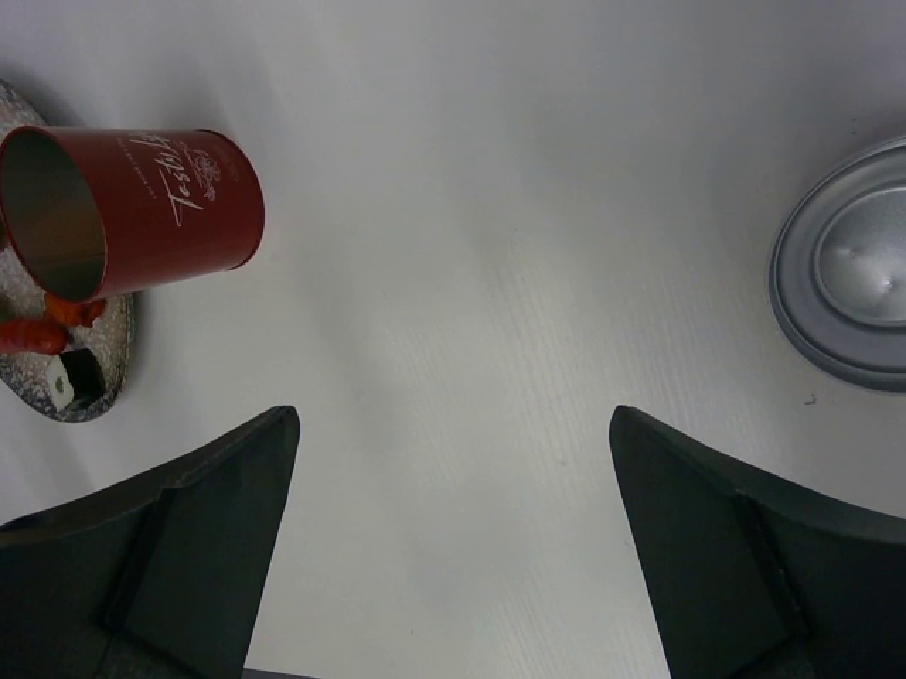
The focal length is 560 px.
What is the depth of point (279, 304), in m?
0.348
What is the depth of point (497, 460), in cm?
31.0
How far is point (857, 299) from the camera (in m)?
0.211
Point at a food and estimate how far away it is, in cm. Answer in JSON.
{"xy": [74, 375], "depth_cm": 42.9}
